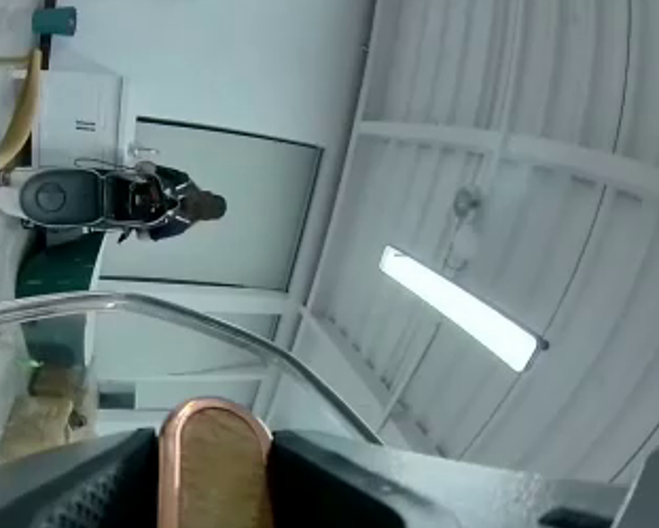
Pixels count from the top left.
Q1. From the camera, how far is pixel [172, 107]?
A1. 226.1cm

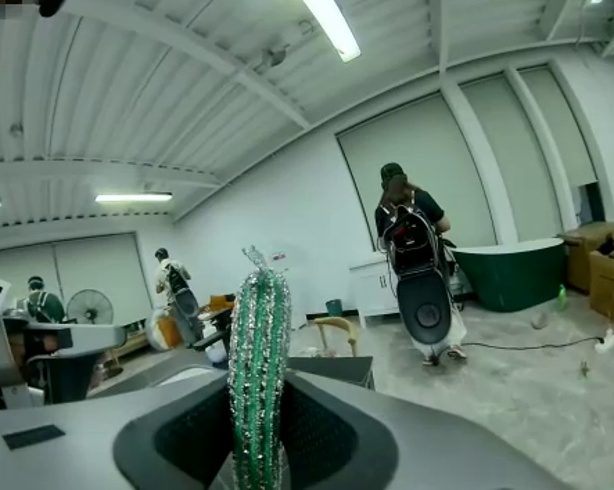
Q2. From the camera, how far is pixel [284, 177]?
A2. 330.4cm

